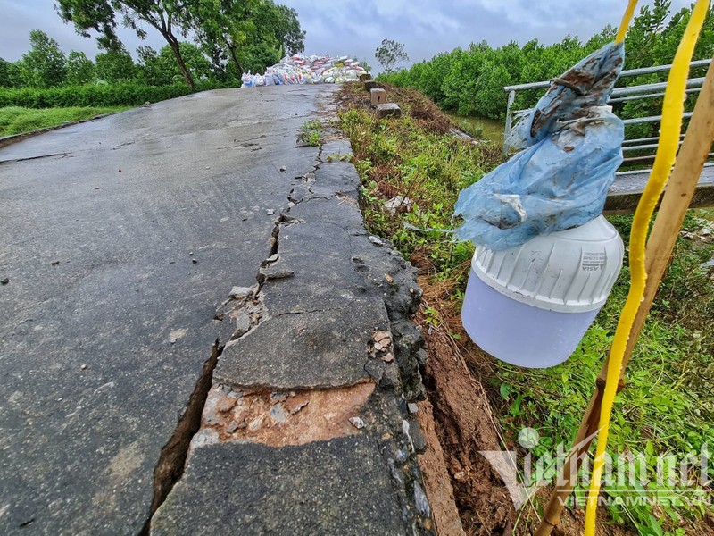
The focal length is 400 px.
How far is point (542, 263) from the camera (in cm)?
201.2
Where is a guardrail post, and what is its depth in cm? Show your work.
Position in the image: (508, 120)
Opposite edges: (503, 155), (511, 89)
Size in the image = sqrt((511 - 503)^2 + (155 - 89)^2) = 66 px
Actual size ≈ 71.1 cm
Distance from the camera = focal length * actual size / size in the image = 400 * 71.1 / 66 = 430.9 cm
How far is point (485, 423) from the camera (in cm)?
221.3
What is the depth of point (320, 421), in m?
1.77
